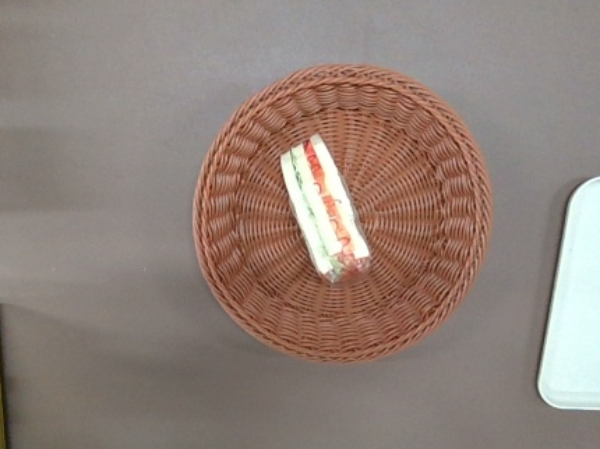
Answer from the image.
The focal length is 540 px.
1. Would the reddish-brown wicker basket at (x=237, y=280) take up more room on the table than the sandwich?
Yes.
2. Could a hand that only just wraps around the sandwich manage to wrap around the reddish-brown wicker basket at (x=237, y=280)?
No.
